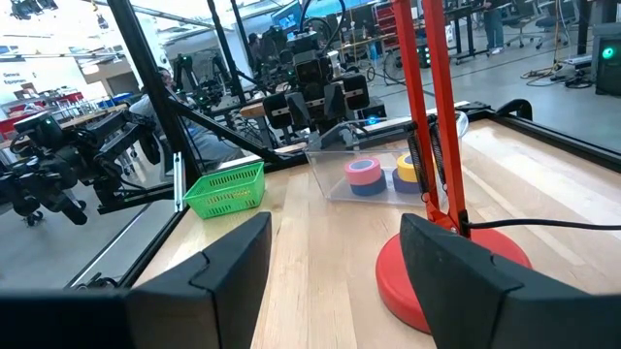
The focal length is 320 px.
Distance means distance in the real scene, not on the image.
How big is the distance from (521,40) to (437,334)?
232.80 inches

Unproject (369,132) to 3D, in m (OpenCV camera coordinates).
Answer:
(0.149, -0.101, 0.780)

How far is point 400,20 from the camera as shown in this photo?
250mm

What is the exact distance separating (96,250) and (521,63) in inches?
216.65

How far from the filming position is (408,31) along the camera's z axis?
251 mm

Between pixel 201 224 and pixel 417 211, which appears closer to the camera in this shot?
pixel 417 211

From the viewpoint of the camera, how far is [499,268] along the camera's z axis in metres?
0.067

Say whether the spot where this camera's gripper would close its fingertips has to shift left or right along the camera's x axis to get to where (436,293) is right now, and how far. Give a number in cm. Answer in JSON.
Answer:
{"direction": "right", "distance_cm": 2.3}

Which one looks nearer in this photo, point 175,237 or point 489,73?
point 175,237

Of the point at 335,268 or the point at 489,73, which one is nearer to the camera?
the point at 335,268

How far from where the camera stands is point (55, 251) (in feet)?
9.281

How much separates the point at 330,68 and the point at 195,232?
0.394m

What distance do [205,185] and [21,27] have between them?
17.191 feet

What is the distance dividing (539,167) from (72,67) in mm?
5480

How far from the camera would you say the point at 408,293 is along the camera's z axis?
0.294 m

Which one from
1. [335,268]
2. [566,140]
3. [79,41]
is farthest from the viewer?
[79,41]

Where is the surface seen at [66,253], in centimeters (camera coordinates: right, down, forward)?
(-213.2, 70.7, 273.4)

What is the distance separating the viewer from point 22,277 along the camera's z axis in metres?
2.521

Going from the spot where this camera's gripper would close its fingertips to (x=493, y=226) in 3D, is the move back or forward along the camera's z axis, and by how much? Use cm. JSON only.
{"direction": "forward", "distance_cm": 15.8}

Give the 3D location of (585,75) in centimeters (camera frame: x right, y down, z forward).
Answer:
(280.8, -99.6, 316.2)

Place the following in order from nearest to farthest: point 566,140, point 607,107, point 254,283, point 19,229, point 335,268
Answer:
1. point 254,283
2. point 335,268
3. point 566,140
4. point 607,107
5. point 19,229

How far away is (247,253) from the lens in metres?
0.077

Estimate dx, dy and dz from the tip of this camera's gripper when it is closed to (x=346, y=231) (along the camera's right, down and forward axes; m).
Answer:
(0.044, 0.066, 0.347)

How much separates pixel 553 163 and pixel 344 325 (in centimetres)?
40.7

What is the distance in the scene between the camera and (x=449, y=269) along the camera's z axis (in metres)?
0.075

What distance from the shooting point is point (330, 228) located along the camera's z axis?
0.474m

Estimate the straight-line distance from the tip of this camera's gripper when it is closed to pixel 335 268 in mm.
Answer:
298
